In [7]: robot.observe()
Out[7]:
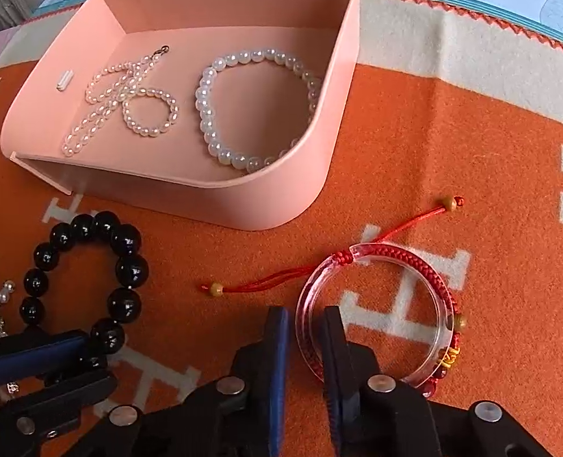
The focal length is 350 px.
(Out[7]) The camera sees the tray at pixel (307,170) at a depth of 11.3 centimetres.
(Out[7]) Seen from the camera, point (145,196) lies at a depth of 12.8 centimetres.
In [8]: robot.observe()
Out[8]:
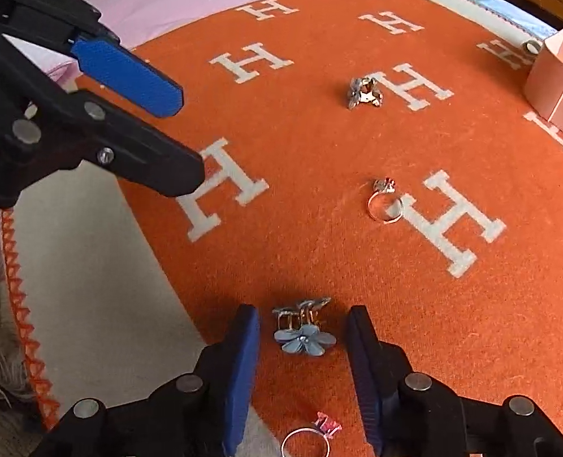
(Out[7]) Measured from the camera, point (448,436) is 6.2 centimetres away.
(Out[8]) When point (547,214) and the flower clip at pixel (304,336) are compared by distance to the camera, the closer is the flower clip at pixel (304,336).
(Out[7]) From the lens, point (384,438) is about 6.4 centimetres away.
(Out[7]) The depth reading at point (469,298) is 11.6 centimetres.
